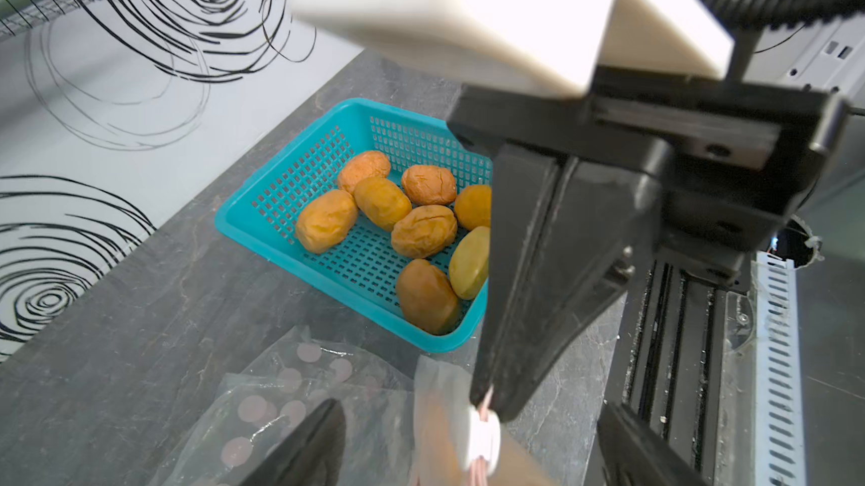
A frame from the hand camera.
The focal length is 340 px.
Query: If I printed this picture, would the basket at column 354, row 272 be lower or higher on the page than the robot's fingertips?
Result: higher
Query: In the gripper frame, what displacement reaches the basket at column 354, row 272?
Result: left: 16.3 cm, then down: 16.2 cm, then forward: 32.8 cm
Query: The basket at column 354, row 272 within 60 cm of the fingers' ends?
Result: yep
